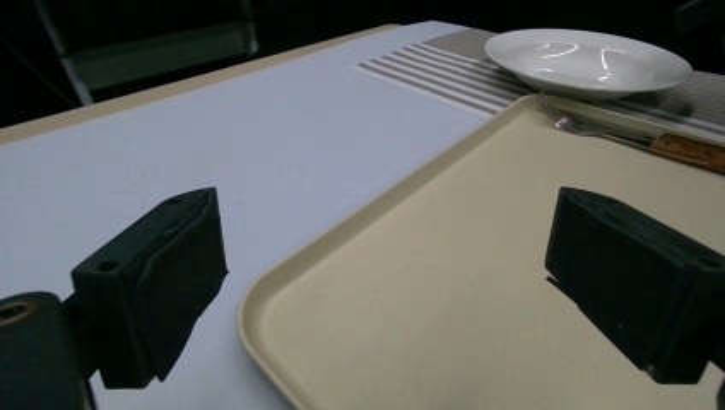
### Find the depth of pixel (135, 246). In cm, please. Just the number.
6.7

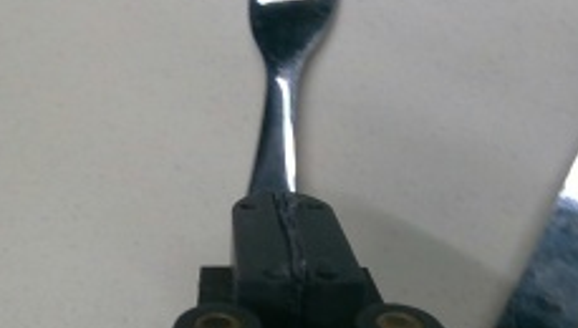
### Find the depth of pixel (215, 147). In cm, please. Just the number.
13.8

